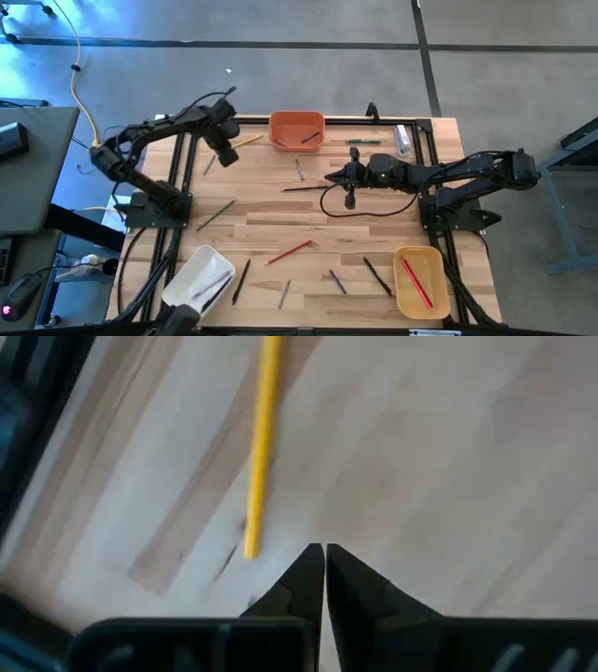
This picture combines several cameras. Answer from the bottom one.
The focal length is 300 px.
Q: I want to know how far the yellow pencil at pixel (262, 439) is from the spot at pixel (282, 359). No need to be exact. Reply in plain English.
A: Close to 4cm.
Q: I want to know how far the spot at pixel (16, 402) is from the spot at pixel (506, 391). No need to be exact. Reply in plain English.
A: Close to 23cm.
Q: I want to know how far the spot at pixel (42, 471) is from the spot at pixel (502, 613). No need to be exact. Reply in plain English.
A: Close to 26cm.
